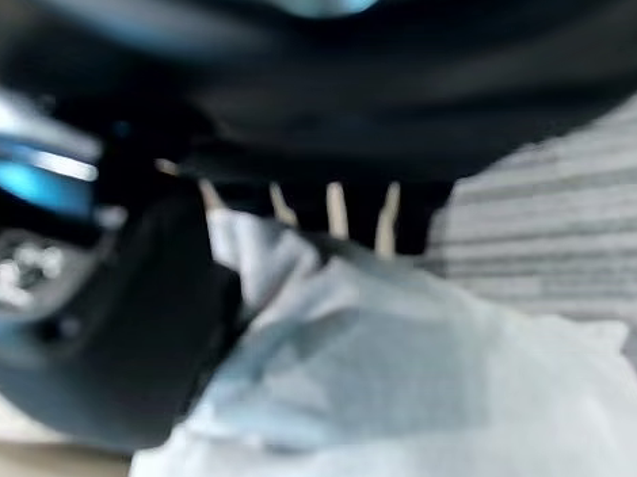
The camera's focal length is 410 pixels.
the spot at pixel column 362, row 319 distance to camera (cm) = 11.6
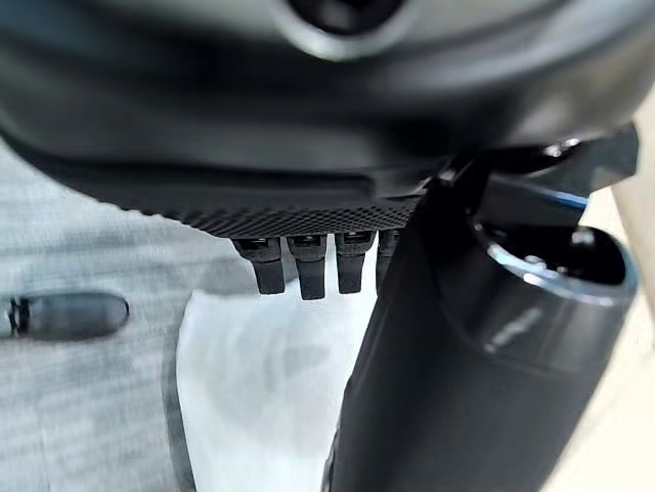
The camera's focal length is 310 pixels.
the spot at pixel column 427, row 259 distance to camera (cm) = 6.1
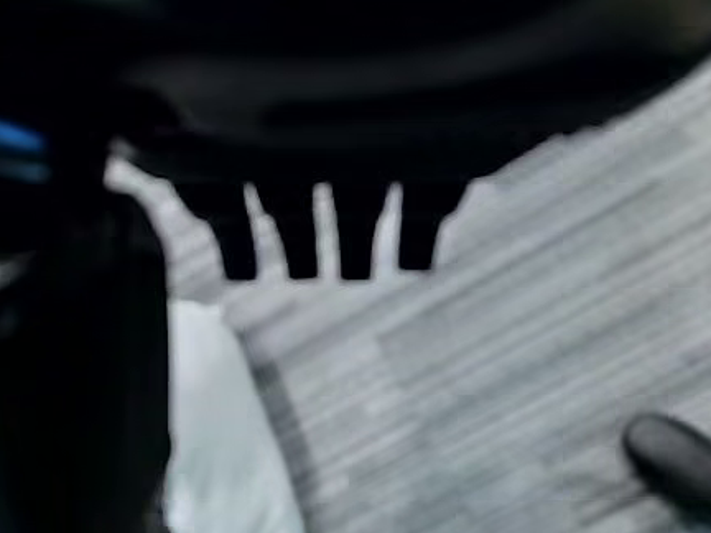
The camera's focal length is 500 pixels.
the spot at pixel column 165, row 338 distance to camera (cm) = 8.0
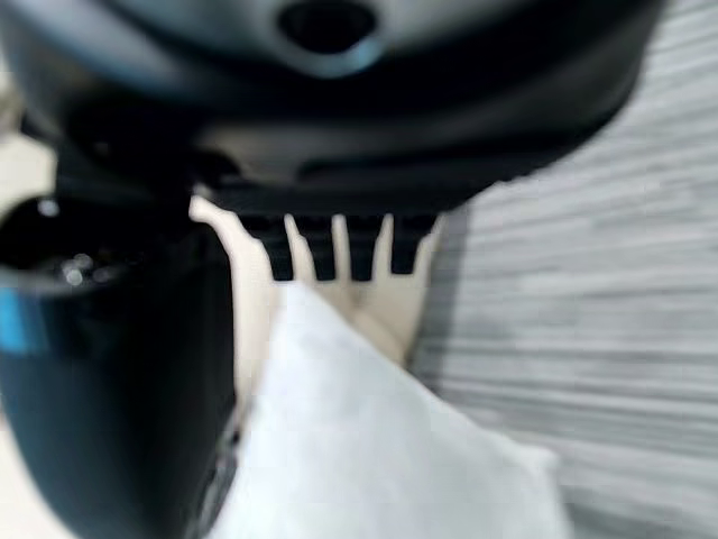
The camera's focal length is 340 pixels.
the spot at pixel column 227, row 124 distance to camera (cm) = 5.0
